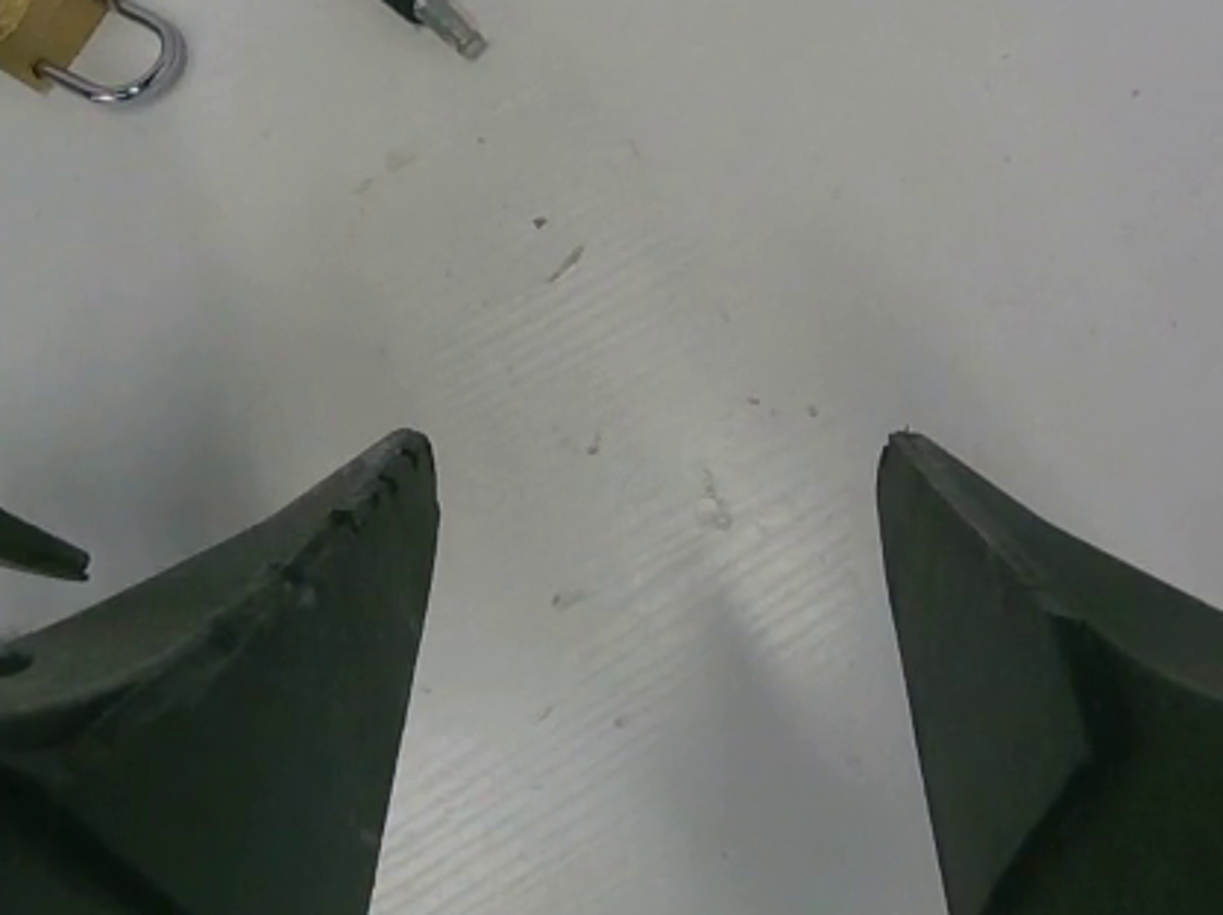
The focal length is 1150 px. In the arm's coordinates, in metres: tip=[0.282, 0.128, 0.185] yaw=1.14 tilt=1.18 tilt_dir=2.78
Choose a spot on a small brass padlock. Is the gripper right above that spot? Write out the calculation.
Small brass padlock: pixel (30, 4)
Where the gripper would land: (767, 566)
Offset right in the picture ≈ -0.245 m
Offset up in the picture ≈ 0.187 m
Picture right, in the arm's axes = (cos(yaw), sin(yaw)) = (cos(1.14), sin(1.14)) = (0.418, 0.909)
Picture up, in the arm's axes = (-sin(yaw), cos(yaw)) = (-0.909, 0.418)
Move = offset right * picture right + offset up * picture up = -0.245 * (0.418, 0.909) + 0.187 * (-0.909, 0.418) = (-0.272, -0.145) m
Goal = tip + move = (0.282, 0.128) + (-0.272, -0.145) = (0.010, -0.017) m
Distance to move = sqrt((-0.272)^2 + (-0.145)^2) = 0.308 m
Lined up (within 0.02 m)? 0.308 >= 0.02, so no
